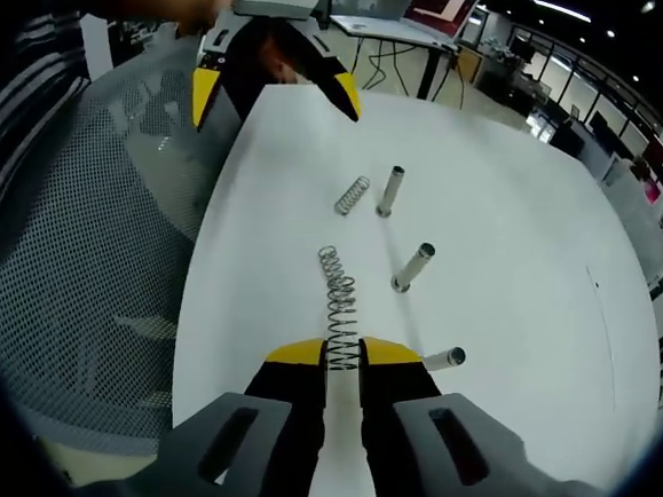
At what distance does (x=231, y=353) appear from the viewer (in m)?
0.16

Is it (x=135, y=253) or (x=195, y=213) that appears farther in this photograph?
(x=195, y=213)

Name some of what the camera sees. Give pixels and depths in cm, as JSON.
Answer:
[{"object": "spring", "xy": [339, 301], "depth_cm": 18.7}]

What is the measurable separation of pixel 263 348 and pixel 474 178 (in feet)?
1.17

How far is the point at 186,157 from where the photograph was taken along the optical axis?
24.1cm

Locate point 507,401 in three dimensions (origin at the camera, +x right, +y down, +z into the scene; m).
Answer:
(0.160, 0.144, 0.145)

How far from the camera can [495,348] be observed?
0.575ft

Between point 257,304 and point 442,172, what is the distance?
291mm

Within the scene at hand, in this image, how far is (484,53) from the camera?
266.5 centimetres

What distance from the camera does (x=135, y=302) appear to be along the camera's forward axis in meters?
0.16

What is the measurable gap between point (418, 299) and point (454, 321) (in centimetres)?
4.0

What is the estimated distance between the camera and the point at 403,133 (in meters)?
0.36

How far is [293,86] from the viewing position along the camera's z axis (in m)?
0.43

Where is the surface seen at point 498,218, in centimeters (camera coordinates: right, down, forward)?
(22.6, -3.8, 27.1)

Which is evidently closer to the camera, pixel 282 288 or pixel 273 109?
pixel 282 288

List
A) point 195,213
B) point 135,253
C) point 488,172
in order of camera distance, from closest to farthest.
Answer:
1. point 135,253
2. point 195,213
3. point 488,172

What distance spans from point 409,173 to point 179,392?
13.43 inches

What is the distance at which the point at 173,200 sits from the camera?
0.733ft
